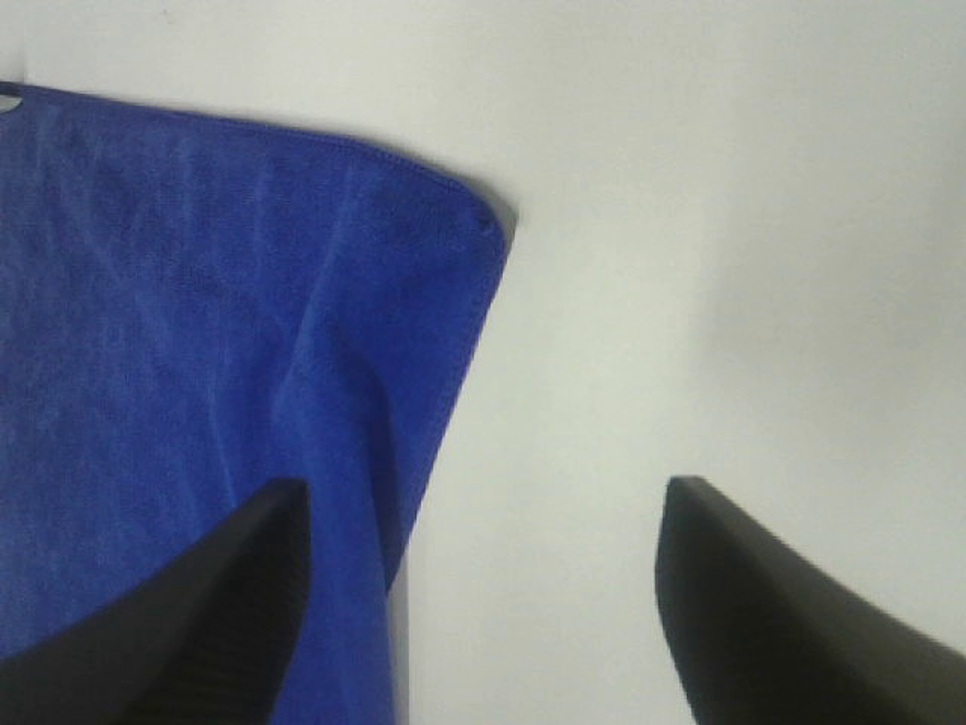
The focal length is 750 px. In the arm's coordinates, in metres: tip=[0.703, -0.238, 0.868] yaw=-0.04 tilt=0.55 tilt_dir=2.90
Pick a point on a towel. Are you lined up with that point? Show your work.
Towel: pixel (243, 302)
Spot straight below the gripper: (696, 347)
Offset right in the image ~ -0.174 m
Offset up in the image ~ -0.004 m
Image right, in the arm's axes = (cos(yaw), sin(yaw)) = (cos(-0.04), sin(-0.04)) = (0.999, -0.040)
Image up, in the arm's axes = (-sin(yaw), cos(yaw)) = (0.040, 0.999)
Move = offset right * image right + offset up * image up = -0.174 * (0.999, -0.040) + (-0.004) * (0.040, 0.999) = (-0.174, 0.003) m
Target = tip + move = (0.703, -0.238) + (-0.174, 0.003) = (0.529, -0.235) m
Distance to move = sqrt((-0.174)**2 + 0.003**2) = 0.174 m
Lined up (within 0.02 m)? 0.174 >= 0.02, so no
